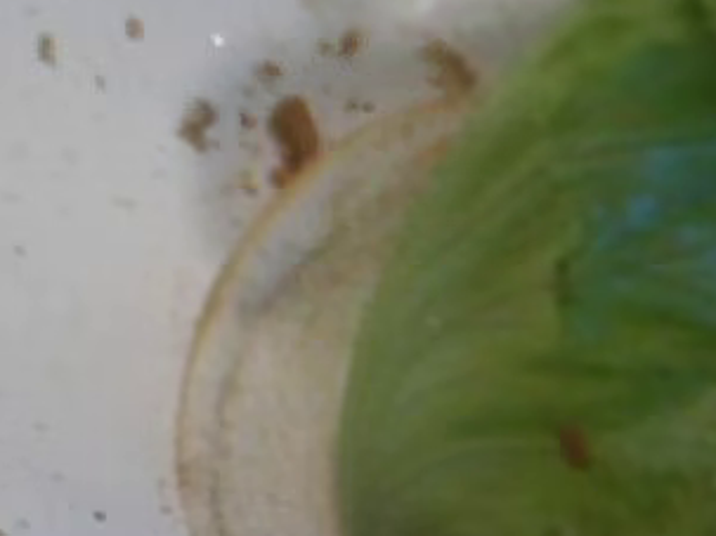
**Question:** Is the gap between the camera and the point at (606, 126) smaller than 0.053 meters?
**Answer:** no

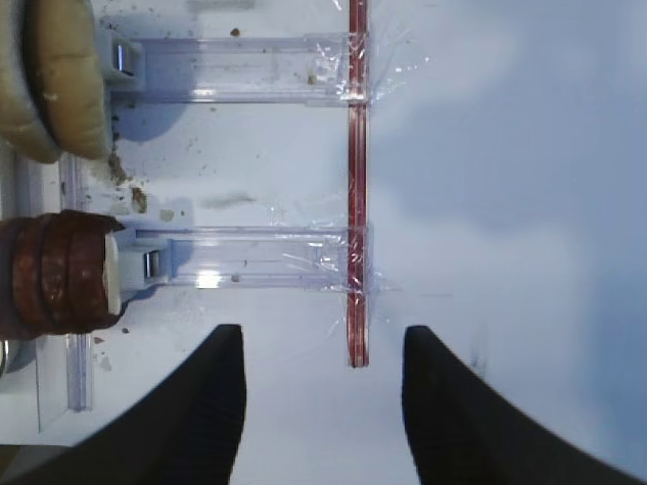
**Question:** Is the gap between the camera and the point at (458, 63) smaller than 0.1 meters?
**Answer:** no

